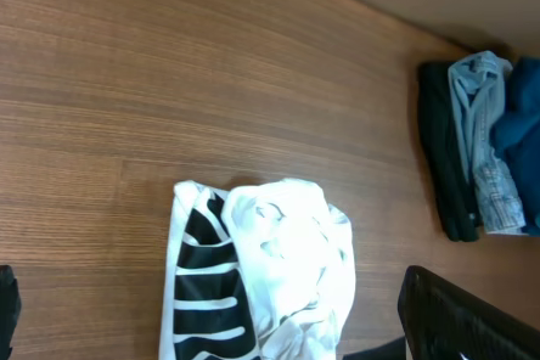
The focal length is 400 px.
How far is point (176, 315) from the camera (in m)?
0.34
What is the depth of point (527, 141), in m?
0.58
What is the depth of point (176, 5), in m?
0.43
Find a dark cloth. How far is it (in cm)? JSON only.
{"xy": [456, 201], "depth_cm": 57.6}
